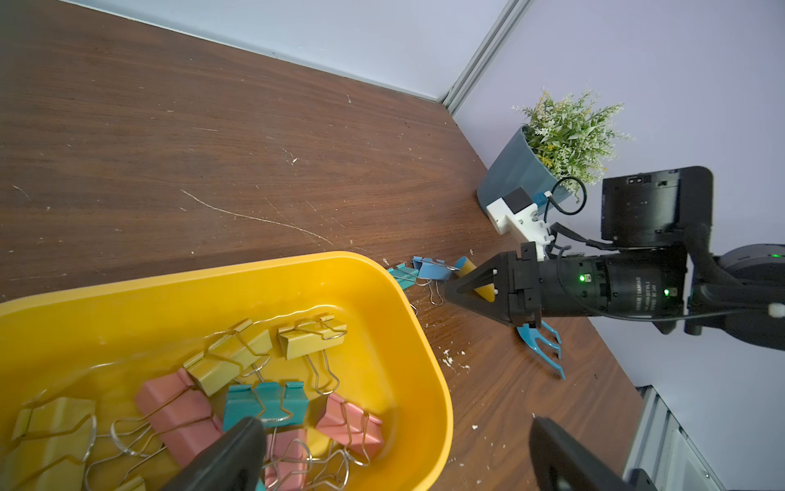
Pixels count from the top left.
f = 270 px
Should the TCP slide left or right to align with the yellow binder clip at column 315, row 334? left
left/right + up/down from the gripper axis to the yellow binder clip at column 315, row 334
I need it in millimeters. 63 mm to the left, 62 mm down
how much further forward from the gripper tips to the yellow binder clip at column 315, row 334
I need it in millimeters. approximately 114 mm
